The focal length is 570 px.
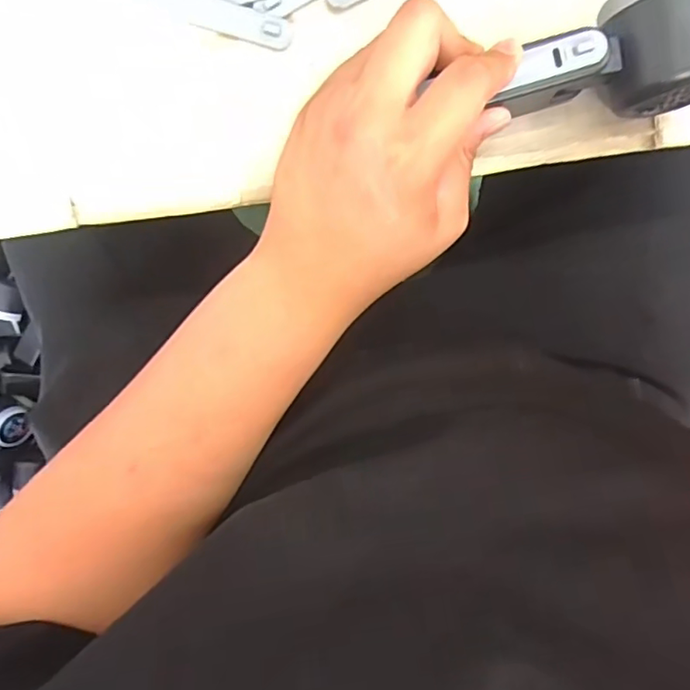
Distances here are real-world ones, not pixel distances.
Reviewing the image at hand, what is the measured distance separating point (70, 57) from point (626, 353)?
17.02 inches

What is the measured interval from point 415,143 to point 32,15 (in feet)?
0.699

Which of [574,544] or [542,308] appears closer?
[574,544]

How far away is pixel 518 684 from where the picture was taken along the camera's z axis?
165mm

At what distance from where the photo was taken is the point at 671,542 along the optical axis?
0.789 ft

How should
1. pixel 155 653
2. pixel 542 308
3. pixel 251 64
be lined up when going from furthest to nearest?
pixel 542 308, pixel 251 64, pixel 155 653

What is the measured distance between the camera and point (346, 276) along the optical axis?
0.873 feet

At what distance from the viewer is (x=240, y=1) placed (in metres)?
0.297

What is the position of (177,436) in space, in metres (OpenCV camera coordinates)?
(-0.082, 0.045, 0.281)

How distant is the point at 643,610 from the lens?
20.6cm

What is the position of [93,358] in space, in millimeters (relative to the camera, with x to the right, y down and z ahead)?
(-196, 11, 447)

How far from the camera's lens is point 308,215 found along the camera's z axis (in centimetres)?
26.6

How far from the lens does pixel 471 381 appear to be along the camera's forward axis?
1.102ft

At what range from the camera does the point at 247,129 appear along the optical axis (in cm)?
30.7

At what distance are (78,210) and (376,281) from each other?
0.521 ft

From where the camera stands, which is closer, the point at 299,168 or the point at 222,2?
the point at 299,168

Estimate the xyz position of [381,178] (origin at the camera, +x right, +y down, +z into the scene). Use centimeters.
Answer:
(1.5, -6.8, 23.7)

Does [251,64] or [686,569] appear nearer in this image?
[686,569]

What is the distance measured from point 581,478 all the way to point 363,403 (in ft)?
0.391

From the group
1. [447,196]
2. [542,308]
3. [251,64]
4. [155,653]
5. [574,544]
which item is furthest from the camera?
[542,308]

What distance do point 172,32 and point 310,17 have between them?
7.2cm

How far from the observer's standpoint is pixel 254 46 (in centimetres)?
30.2

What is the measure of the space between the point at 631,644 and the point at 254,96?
295 mm
